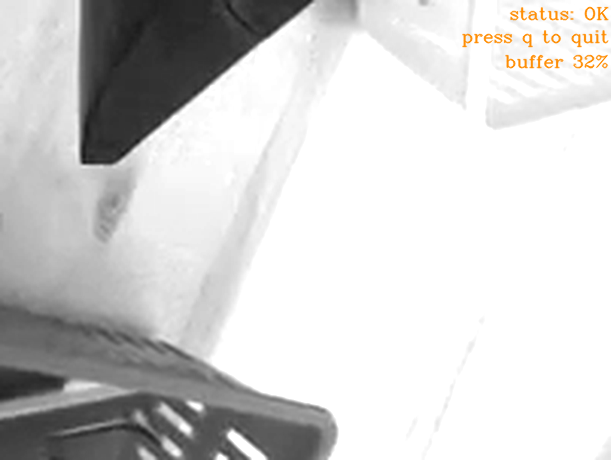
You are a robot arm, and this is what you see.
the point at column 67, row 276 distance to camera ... 0.247 metres
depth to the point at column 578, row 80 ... 0.253 metres
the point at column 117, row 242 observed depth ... 0.252 metres
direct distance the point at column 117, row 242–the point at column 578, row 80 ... 0.115 metres
